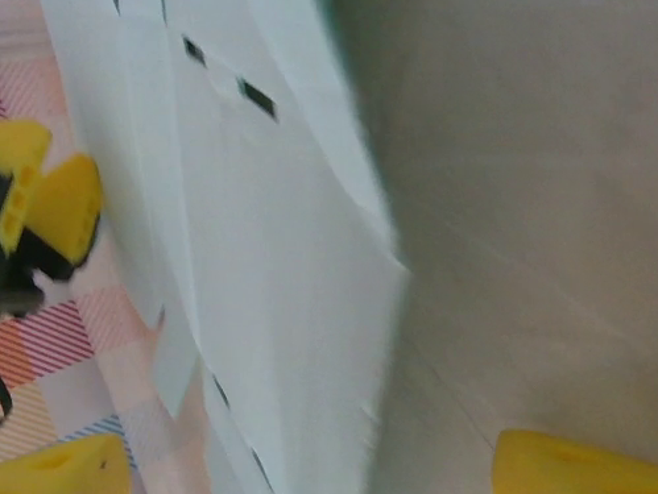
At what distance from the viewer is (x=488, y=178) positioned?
0.286ft

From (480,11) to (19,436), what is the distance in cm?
75.9

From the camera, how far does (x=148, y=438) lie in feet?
1.60

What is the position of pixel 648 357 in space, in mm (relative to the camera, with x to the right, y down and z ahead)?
(45, 16, 74)

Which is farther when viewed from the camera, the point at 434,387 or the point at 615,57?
the point at 434,387

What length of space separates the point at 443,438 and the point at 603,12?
8.8cm

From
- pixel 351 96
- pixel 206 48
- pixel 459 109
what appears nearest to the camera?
pixel 459 109

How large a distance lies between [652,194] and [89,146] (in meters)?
0.32

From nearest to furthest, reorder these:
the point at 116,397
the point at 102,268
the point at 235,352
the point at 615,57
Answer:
the point at 615,57
the point at 235,352
the point at 102,268
the point at 116,397

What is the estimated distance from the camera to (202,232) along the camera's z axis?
0.20 meters

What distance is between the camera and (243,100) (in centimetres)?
14.4

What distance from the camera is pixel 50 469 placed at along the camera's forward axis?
74 mm

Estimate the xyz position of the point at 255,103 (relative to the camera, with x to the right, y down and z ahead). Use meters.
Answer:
(-0.020, -0.038, 0.139)

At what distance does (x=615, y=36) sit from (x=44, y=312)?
752 millimetres

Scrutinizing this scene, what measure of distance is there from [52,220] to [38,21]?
0.13m

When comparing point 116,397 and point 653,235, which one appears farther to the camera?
point 116,397

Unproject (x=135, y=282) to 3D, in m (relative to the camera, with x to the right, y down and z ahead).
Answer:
(-0.124, 0.023, 0.324)

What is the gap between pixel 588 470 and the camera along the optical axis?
0.245ft

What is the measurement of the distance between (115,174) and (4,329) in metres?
0.50

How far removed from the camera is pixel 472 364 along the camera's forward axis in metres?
0.10

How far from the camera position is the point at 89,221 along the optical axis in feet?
1.01

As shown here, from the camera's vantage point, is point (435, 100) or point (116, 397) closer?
point (435, 100)

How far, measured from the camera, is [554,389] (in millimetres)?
89
